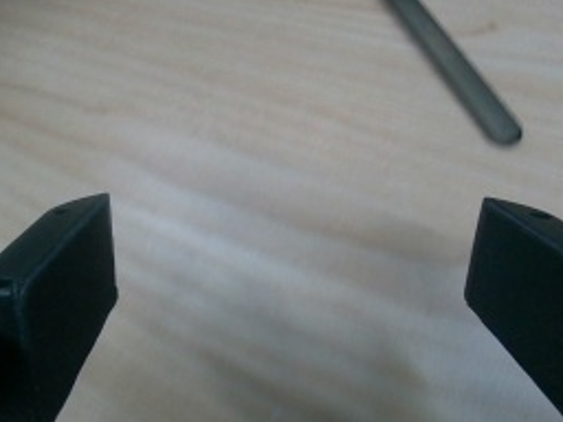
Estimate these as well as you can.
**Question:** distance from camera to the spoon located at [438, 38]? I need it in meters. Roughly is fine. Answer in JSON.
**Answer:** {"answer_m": 0.18}

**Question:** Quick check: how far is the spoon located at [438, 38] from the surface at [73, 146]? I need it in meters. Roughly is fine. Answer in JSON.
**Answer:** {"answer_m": 0.14}

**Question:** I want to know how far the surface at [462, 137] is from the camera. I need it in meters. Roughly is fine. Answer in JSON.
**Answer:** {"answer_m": 0.16}

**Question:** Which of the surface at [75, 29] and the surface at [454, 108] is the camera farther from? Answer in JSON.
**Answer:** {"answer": "surface at [75, 29]"}

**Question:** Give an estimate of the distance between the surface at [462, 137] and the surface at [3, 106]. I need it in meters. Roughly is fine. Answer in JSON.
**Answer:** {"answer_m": 0.17}

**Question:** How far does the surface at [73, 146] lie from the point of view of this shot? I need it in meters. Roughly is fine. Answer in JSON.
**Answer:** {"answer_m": 0.16}

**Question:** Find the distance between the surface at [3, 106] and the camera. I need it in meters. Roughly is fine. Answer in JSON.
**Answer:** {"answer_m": 0.17}

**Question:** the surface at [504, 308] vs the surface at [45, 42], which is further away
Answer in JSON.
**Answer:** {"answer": "surface at [45, 42]"}

